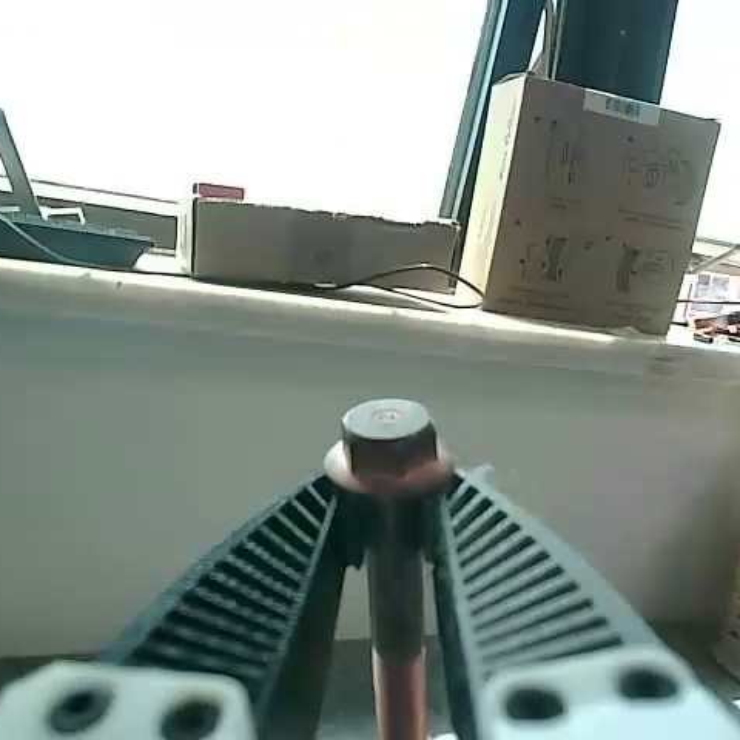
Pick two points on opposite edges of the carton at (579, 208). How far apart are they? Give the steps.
Actual span ≈ 20.1 cm
Edge pixels: (477, 184), (694, 235)
Span in pixels = √((694 - 477)² + (235 - 184)²) = 223 px
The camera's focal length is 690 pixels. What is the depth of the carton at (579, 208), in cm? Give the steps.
Depth = focal length × actual span / span in pixels = 690 × 20.1 / 223 = 62.2 cm
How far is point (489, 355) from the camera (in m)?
0.503
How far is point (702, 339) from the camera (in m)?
0.682
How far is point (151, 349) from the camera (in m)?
0.442
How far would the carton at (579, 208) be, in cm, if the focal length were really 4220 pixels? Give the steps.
Depth = focal length × actual span / span in pixels = 4220 × 20.1 / 223 = 380.4 cm
